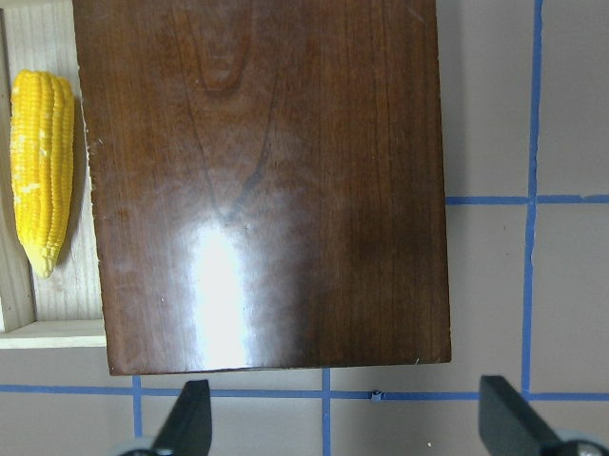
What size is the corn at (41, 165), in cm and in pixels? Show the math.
True size ≈ 18.0 cm
Edges: (39, 275), (43, 71)
Size in pixels = √((43 − 39)² + (275 − 71)²) = 204 px
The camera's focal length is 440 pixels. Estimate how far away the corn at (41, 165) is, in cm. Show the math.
Depth = focal length × true size ÷ size in pixels = 440 × 18.0 ÷ 204 = 38.8 cm
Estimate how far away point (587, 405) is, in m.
0.532
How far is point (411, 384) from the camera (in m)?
0.540
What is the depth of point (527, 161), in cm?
51.2
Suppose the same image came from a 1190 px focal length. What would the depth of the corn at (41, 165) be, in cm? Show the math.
Depth = focal length × true size ÷ size in pixels = 1190 × 18.0 ÷ 204 = 105.0 cm
